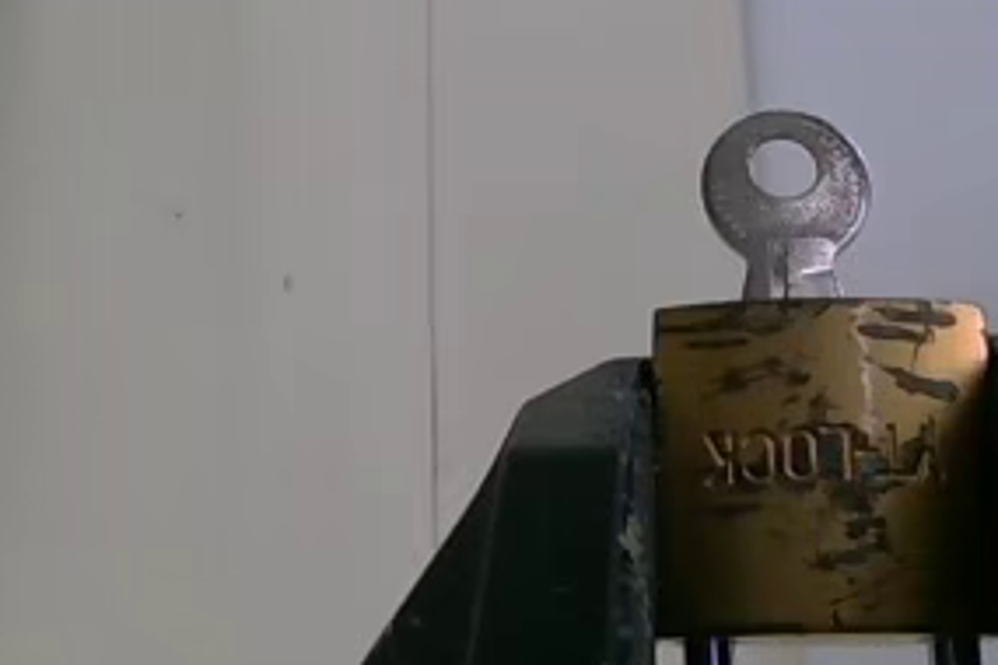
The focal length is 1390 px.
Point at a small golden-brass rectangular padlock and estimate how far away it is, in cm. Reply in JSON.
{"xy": [817, 418], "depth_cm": 9.4}
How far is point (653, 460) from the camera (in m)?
0.09
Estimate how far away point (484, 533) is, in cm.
7.6
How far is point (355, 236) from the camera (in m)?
0.31
